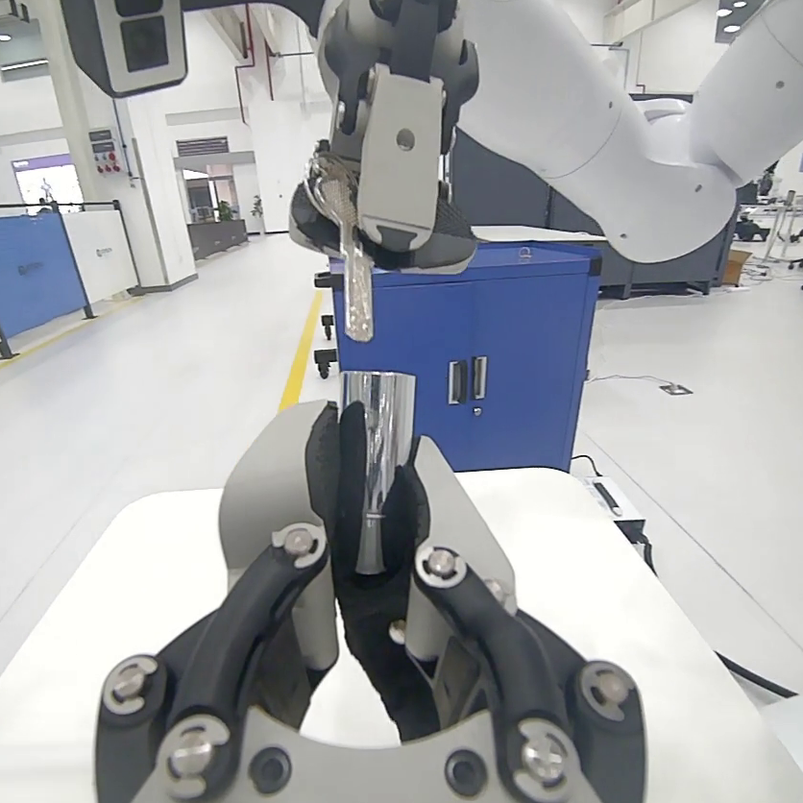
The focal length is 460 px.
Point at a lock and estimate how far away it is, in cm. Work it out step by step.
Location: (376, 452)
Edge pixels: (378, 372), (378, 567)
Size in pixels = 567 - 372 = 195 px
True size ~ 4.5 cm
Depth = focal length * true size / size in pixels = 460 * 4.5 / 195 = 10.6 cm
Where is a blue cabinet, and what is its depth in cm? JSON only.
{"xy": [513, 355], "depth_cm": 112.0}
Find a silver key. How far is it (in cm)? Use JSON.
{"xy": [360, 284], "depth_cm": 12.9}
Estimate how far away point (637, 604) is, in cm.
40.9
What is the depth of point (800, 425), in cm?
200.4
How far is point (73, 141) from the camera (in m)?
4.761
